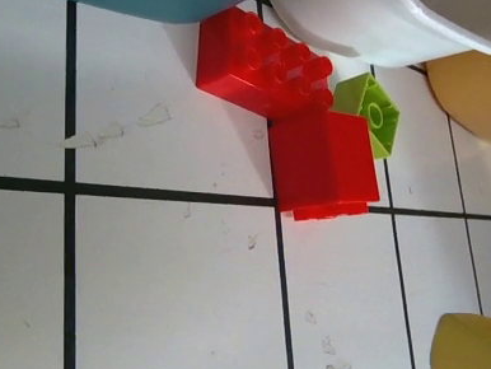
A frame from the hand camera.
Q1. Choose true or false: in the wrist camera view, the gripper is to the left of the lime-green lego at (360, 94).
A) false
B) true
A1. B

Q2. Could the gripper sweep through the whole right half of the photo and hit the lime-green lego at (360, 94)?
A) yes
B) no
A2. A

